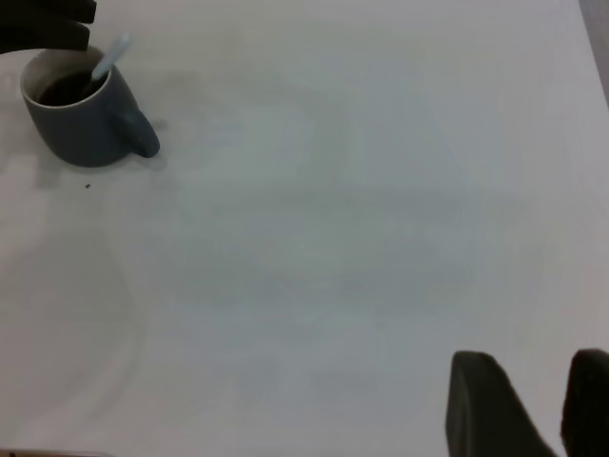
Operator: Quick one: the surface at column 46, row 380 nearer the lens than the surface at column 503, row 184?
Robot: Yes.
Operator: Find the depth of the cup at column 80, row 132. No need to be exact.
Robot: 0.53m.
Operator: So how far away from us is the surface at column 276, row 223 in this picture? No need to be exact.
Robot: 0.55m.
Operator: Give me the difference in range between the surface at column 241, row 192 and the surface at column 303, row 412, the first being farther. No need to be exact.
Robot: 0.10m.
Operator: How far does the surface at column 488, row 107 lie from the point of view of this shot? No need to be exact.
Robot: 0.61m.
